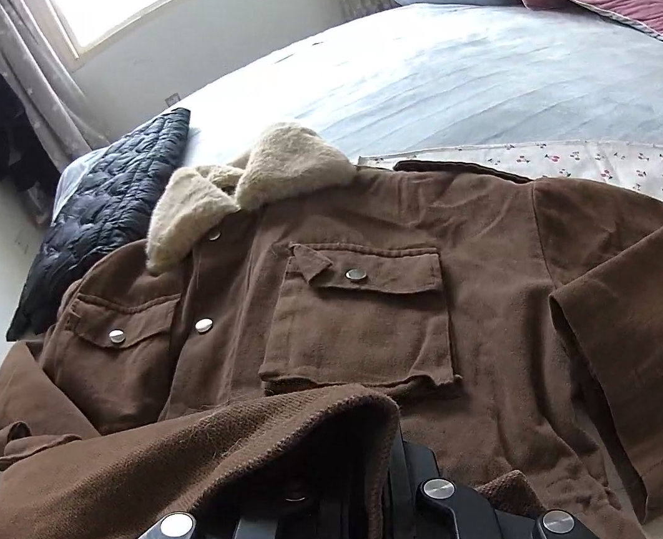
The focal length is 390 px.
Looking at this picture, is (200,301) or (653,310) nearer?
(653,310)

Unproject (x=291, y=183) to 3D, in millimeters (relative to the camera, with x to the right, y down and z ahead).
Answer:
(-37, -78, 345)

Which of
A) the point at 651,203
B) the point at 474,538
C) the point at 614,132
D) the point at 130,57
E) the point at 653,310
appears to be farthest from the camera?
the point at 130,57

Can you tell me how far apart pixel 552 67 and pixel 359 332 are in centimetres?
62.8

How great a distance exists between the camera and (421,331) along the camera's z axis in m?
0.229

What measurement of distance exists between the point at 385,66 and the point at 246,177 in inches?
20.74

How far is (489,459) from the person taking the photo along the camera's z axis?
169 millimetres

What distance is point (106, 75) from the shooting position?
1.678 metres

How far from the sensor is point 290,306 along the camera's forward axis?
0.275 metres

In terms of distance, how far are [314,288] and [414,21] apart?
1102 millimetres

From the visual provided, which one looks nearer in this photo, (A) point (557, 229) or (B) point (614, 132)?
(A) point (557, 229)

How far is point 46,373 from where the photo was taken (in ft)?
0.983

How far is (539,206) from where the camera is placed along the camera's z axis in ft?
0.844

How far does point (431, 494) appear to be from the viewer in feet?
0.230

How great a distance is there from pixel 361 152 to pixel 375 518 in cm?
45.1

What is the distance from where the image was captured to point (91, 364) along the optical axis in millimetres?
308

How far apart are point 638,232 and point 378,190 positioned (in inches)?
8.69

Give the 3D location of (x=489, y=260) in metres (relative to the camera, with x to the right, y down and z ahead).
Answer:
(0.110, -0.008, 0.254)

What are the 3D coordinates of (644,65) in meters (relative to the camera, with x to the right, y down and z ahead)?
(0.606, -0.441, 0.498)

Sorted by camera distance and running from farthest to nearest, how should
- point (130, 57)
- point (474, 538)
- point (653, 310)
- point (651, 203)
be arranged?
point (130, 57) > point (651, 203) > point (653, 310) > point (474, 538)

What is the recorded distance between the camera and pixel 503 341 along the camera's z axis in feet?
0.679

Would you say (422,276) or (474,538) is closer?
(474,538)

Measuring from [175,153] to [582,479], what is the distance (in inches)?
29.49
